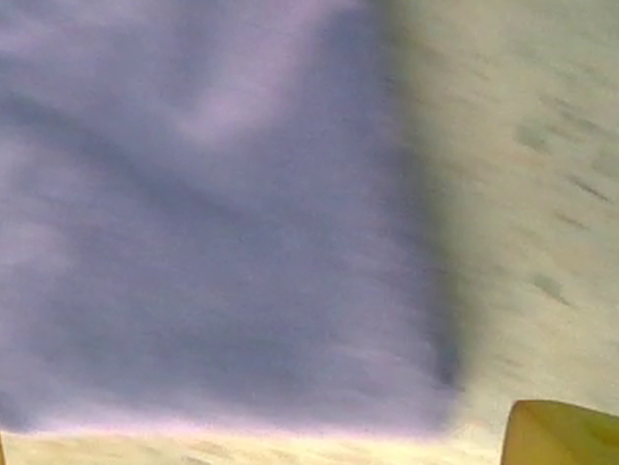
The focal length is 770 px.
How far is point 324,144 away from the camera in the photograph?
18.0 cm

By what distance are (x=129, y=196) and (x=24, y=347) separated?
2.27 inches

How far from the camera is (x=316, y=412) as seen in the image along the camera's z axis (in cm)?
19.9

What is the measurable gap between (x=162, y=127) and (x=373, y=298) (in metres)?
0.07

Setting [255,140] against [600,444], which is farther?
[255,140]

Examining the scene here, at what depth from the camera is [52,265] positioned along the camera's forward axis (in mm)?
210

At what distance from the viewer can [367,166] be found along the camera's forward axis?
0.18 m

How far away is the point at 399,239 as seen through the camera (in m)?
0.18

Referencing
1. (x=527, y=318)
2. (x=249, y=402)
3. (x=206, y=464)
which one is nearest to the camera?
(x=527, y=318)

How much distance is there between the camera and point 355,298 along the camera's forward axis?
0.615 ft

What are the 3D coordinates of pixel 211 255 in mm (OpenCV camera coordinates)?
(-25, 6, 194)

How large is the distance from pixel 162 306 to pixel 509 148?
3.73 inches

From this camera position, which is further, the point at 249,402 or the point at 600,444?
the point at 249,402

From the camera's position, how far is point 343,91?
17.5 centimetres

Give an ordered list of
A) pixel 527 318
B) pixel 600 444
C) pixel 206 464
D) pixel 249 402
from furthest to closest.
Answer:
1. pixel 206 464
2. pixel 249 402
3. pixel 527 318
4. pixel 600 444

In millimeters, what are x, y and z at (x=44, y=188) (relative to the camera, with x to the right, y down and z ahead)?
(-73, -12, 207)

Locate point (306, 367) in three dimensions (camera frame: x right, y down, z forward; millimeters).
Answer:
(-1, 33, 195)

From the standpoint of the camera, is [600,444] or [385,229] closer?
[600,444]

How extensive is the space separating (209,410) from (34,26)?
11.3cm

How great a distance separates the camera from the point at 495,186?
0.552 ft

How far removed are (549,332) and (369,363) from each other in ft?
0.14

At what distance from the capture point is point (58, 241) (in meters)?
0.21

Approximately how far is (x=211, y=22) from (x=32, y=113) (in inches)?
2.41
